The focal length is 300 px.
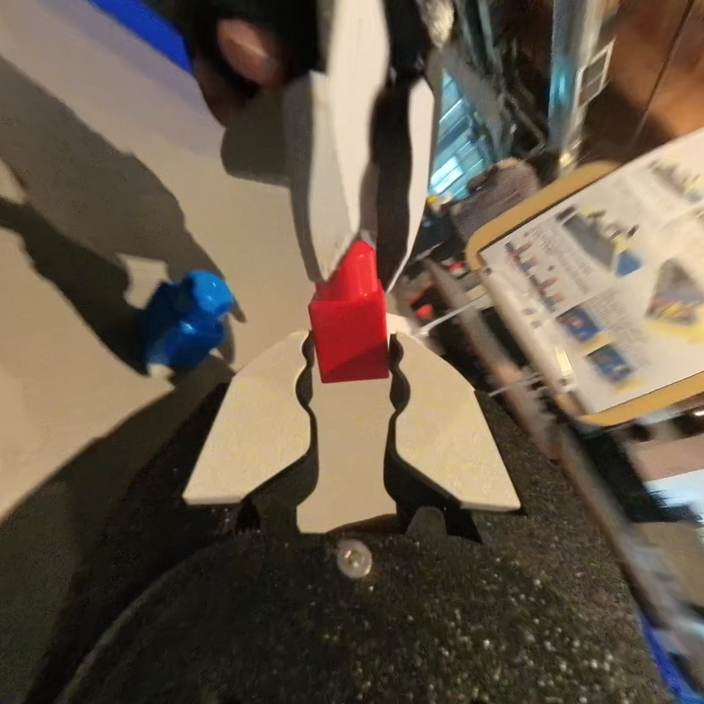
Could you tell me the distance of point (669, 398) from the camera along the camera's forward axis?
370 mm

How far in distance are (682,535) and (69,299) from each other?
2056 mm

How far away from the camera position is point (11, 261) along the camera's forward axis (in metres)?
0.144

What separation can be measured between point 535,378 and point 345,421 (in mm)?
4101

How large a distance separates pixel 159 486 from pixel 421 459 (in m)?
0.058

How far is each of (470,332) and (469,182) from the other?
132.0cm

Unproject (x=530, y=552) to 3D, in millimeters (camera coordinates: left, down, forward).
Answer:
(-32, 36, 53)

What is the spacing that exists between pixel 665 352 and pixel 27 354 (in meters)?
0.594

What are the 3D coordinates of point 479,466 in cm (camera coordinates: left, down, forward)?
(-2.9, 2.6, 6.8)

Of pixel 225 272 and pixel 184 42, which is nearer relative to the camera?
pixel 184 42

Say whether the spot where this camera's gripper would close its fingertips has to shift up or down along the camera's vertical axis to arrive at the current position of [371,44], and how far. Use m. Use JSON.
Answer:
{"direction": "up", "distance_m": 0.084}

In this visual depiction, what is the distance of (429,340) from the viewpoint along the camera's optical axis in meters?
0.556

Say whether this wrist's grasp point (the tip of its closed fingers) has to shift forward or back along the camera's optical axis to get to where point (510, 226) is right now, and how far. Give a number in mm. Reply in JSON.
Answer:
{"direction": "forward", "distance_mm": 321}

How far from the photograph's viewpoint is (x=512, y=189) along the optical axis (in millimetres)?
1960

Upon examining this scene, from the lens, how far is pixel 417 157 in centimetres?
13.2

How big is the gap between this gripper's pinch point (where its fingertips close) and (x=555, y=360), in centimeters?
39.8

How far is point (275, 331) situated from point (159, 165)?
0.177 meters

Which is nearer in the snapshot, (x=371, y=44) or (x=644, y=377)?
(x=371, y=44)

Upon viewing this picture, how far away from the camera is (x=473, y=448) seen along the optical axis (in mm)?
72

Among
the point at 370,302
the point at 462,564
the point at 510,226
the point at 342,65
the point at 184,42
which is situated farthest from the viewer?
the point at 510,226

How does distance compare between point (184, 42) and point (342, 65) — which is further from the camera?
point (184, 42)

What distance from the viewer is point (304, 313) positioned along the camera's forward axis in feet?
1.027

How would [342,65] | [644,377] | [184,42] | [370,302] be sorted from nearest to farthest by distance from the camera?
[342,65] → [370,302] → [184,42] → [644,377]

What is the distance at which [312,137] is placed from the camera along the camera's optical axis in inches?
3.28

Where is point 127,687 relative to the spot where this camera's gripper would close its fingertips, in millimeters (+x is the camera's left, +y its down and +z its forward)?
(27, 52, -107)

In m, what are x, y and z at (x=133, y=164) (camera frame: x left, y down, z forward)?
(0.175, -0.149, 0.236)

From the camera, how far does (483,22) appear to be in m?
4.631
